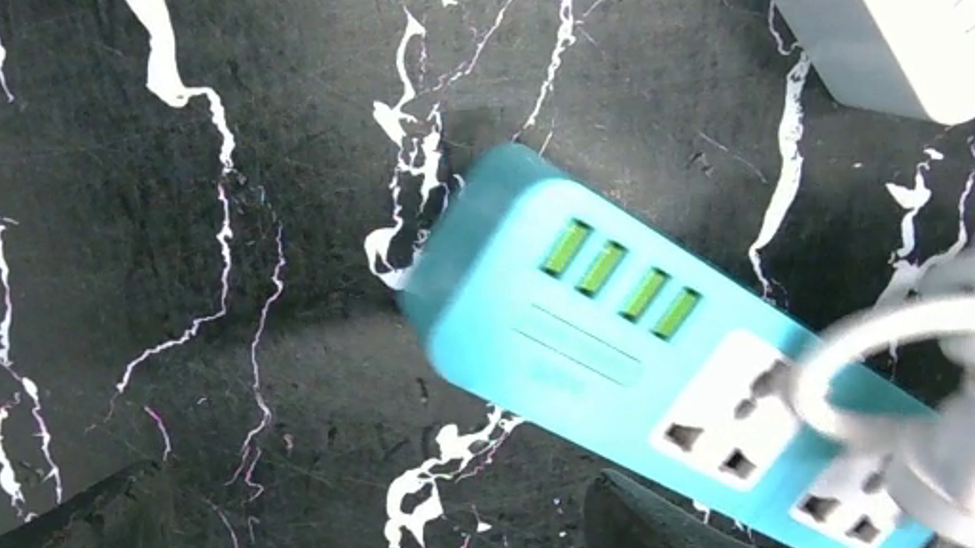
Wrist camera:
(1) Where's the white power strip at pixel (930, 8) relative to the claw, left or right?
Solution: Right, judging by the image.
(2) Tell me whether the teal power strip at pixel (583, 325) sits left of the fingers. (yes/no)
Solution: No
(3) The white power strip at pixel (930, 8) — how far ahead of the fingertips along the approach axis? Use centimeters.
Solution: 7.3 cm from the fingertips.
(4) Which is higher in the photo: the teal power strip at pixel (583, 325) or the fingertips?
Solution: In the photo, the teal power strip at pixel (583, 325) appears higher than the fingertips.
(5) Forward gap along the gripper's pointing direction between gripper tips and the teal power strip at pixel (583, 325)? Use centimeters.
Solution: Approx. 3.9 cm.
